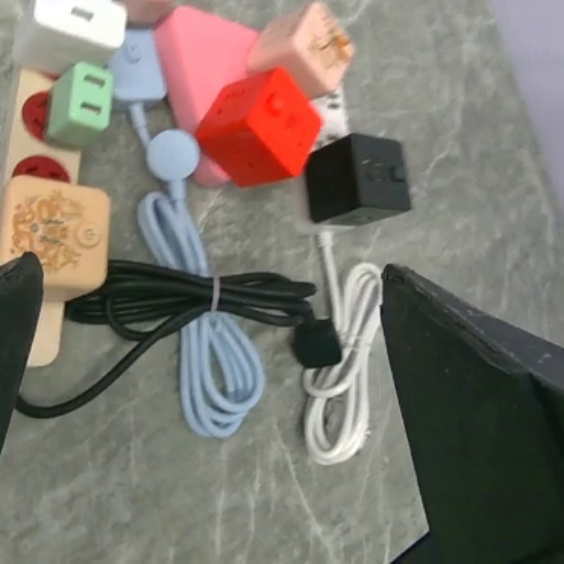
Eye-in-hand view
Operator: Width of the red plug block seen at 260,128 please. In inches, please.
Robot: Roughly 3.1 in
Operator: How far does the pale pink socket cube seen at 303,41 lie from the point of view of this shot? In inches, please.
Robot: Roughly 17.2 in
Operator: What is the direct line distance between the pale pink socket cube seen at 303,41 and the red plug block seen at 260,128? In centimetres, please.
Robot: Roughly 8.8 cm
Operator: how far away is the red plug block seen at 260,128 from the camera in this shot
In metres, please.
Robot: Roughly 0.395 m
